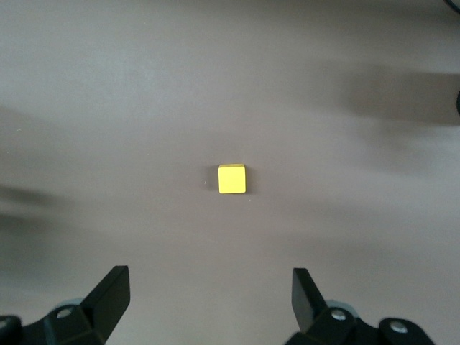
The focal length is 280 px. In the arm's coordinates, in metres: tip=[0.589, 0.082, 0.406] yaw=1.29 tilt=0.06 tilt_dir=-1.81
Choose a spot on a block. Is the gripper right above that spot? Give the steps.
Block: at (232, 179)
Going straight down, the gripper lands at: (235, 182)
Gap right in the image ≈ -0.006 m
Gap up in the image ≈ 0.007 m
Image right, in the arm's axes = (cos(yaw), sin(yaw)) = (cos(1.29), sin(1.29)) = (0.277, 0.961)
Image up, in the arm's axes = (-sin(yaw), cos(yaw)) = (-0.961, 0.277)
Move = gap right × image right + gap up × image up = -0.006 × (0.277, 0.961) + 0.007 × (-0.961, 0.277) = (-0.008, -0.004) m
Goal = tip + move = (0.589, 0.082) + (-0.008, -0.004) = (0.581, 0.078) m
Distance to move = √((-0.008)² + (-0.004)²) = 0.009 m
Lined up (within 0.02 m)? 0.009 < 0.02, so yes
